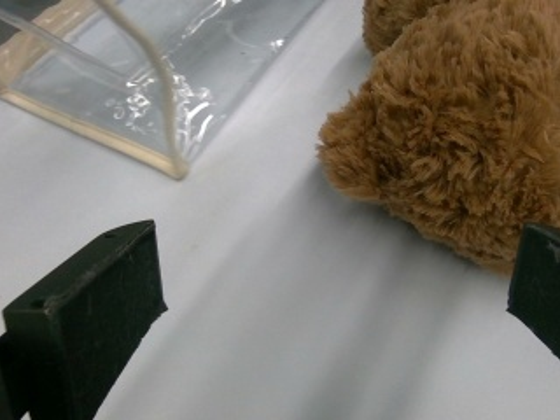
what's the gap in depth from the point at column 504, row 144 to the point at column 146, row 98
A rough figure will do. 0.19 m.
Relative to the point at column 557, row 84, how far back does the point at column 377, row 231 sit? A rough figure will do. 0.11 m.
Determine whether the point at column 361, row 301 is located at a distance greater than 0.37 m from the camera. No.
